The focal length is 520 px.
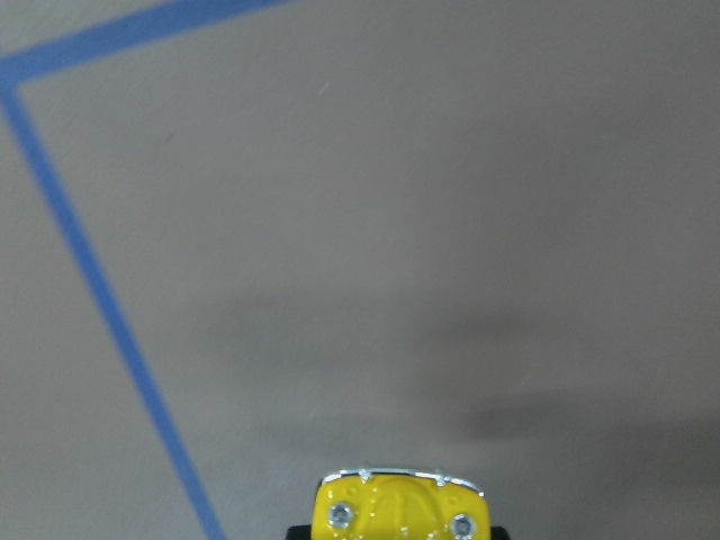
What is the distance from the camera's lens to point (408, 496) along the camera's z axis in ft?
0.430

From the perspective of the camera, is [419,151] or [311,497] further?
[311,497]

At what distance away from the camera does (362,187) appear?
0.185 meters

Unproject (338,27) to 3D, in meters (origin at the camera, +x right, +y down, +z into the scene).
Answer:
(-0.007, -0.078, 0.166)

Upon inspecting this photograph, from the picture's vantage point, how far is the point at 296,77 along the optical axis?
0.569ft

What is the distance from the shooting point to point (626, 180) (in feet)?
0.559

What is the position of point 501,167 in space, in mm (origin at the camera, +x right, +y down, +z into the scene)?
(47, -35, 175)

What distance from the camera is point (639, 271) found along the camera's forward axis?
0.594ft

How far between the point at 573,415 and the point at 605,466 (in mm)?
29

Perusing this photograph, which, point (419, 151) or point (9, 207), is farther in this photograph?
point (9, 207)

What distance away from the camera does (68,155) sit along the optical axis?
0.196 metres

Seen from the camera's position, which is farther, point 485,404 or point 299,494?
point 299,494

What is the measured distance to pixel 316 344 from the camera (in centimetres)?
21.2

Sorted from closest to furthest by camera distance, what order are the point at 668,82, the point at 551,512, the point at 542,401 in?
the point at 668,82, the point at 542,401, the point at 551,512

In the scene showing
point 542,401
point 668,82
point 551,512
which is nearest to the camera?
point 668,82

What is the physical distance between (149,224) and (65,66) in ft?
0.201

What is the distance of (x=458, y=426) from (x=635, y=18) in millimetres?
159

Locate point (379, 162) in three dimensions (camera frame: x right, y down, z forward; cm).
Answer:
(0.7, -3.8, 18.0)

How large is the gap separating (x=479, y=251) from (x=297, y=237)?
0.067 meters

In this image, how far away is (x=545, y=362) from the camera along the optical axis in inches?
7.86

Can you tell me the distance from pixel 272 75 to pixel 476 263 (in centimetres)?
9.6

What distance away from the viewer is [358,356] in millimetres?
212
